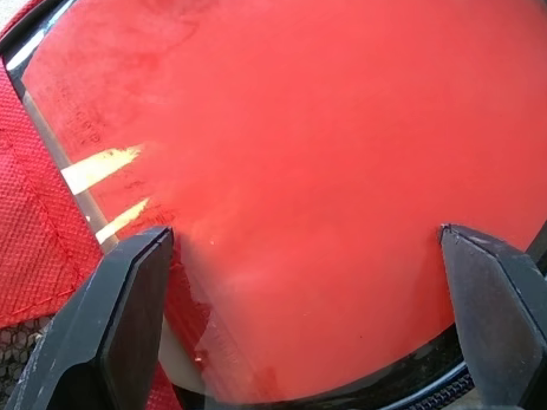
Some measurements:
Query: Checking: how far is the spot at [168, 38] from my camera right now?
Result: Roughly 5 inches.
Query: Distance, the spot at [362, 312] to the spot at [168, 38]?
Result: I'd say 4 inches.
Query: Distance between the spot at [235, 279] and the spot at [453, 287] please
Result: Around 2 inches, point to point.
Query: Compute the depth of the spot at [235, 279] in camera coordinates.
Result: It's roughly 5 inches from the lens.
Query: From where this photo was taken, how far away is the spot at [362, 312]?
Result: Roughly 4 inches from the viewpoint.
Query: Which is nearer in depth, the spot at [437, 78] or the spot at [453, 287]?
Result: The spot at [453, 287] is nearer.
